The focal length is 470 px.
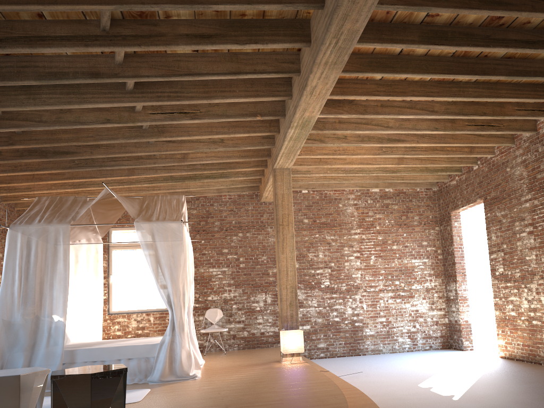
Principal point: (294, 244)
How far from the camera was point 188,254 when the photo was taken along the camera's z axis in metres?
6.99

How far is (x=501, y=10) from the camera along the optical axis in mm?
4185

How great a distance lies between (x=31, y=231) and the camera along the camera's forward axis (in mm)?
6095

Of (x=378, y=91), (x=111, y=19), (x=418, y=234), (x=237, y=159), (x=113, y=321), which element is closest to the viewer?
(x=111, y=19)

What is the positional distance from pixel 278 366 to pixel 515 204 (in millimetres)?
4877

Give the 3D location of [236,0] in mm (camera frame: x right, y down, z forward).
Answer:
(-487, -1975, 3789)

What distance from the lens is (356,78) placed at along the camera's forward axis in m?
5.79

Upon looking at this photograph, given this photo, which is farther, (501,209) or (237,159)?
(501,209)

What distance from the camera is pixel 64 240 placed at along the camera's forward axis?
20.1ft

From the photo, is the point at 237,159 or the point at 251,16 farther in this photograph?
the point at 237,159

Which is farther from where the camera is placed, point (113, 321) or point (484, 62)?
point (113, 321)

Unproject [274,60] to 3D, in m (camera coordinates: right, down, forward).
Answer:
(-0.23, -1.98, 5.03)

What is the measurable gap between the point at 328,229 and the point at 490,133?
407 centimetres

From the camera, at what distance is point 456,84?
601 cm

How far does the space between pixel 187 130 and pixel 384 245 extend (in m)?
5.59

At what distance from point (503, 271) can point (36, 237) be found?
7.54m

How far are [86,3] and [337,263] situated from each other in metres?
7.57

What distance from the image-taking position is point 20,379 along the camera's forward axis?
359cm

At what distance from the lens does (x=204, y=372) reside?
6738 millimetres

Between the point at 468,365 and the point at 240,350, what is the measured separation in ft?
14.6

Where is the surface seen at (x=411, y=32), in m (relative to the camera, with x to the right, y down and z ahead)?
(1.16, -2.12, 4.68)

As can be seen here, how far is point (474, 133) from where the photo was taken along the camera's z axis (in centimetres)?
735

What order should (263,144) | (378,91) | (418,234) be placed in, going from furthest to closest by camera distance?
(418,234) → (263,144) → (378,91)
